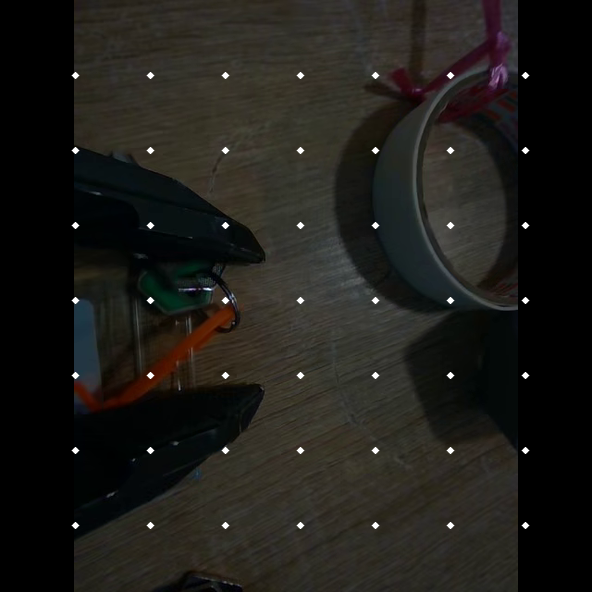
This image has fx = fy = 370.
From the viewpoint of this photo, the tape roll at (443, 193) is thirteen centimetres away.
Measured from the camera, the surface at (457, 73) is twelve centimetres away.
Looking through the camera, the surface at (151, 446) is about seven centimetres away.
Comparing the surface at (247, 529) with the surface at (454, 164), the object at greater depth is the surface at (454, 164).
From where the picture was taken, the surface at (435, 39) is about thirteen centimetres away.
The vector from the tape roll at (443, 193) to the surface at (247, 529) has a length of thirteen centimetres.
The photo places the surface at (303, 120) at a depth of twelve centimetres.
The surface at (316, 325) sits twelve centimetres from the camera.
